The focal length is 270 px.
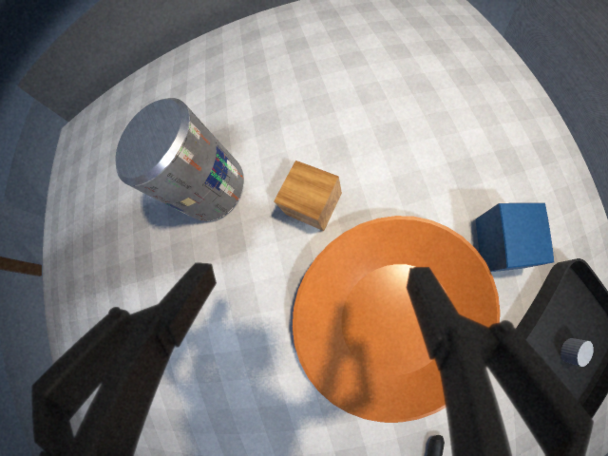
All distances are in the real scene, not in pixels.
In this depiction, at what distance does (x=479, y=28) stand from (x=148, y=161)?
44.5cm

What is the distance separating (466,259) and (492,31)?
13.97 inches

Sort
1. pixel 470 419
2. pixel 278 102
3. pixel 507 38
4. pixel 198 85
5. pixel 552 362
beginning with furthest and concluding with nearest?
pixel 507 38
pixel 198 85
pixel 278 102
pixel 552 362
pixel 470 419

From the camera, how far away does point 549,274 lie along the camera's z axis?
18.3cm

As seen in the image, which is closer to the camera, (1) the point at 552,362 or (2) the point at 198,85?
(1) the point at 552,362

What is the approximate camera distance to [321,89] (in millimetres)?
276

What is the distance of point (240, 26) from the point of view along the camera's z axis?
0.340 meters

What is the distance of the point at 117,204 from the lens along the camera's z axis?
302mm

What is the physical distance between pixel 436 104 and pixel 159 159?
0.878 feet

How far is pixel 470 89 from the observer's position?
0.796 ft

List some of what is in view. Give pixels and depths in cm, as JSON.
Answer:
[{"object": "cap", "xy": [577, 351], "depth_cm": 13.7}, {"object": "cube", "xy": [309, 195], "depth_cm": 20.8}, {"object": "block", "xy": [515, 237], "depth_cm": 15.8}, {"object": "tray", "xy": [581, 320], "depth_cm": 16.0}, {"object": "can", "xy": [179, 161], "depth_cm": 16.7}, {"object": "plate", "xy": [376, 316], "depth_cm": 21.0}]

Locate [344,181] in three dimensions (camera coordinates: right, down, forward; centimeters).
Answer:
(3.7, -4.3, 24.6)

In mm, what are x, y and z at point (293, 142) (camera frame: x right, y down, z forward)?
(-12, -86, 266)

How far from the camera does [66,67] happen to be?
0.316 meters

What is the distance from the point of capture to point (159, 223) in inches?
10.97

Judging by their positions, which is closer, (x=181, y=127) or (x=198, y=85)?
(x=181, y=127)

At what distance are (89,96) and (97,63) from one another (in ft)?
0.306

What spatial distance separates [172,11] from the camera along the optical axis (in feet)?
1.044
